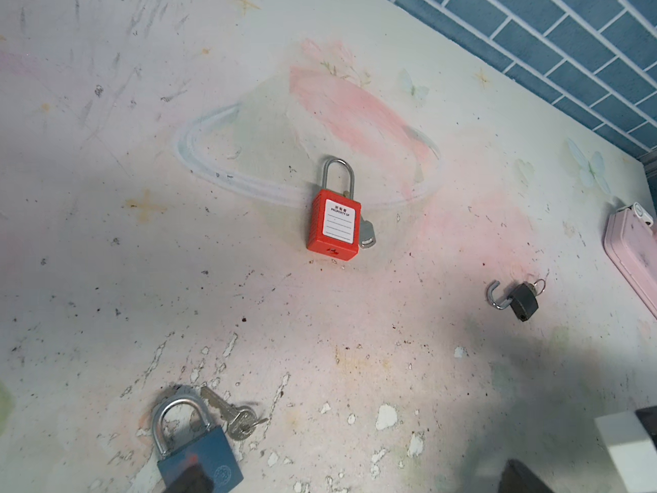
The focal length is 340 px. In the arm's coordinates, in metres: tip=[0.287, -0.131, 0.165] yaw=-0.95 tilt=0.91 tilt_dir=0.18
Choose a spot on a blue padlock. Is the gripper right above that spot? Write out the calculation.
Blue padlock: pixel (198, 457)
Spot straight below the gripper: (230, 438)
Gap right in the picture ≈ -0.019 m
Gap up in the picture ≈ -0.007 m
Picture right, in the arm's axes = (cos(yaw), sin(yaw)) = (cos(-0.95), sin(-0.95)) = (0.582, -0.813)
Picture up, in the arm's axes = (-sin(yaw), cos(yaw)) = (0.813, 0.582)
Move = gap right * picture right + gap up * picture up = -0.019 * (0.582, -0.813) + (-0.007) * (0.813, 0.582) = (-0.017, 0.011) m
Goal = tip + move = (0.287, -0.131) + (-0.017, 0.011) = (0.270, -0.120) m
Distance to move = sqrt((-0.017)^2 + 0.011^2) = 0.02025 m
Lined up (within 0.02 m)? 0.02025 >= 0.02, so no
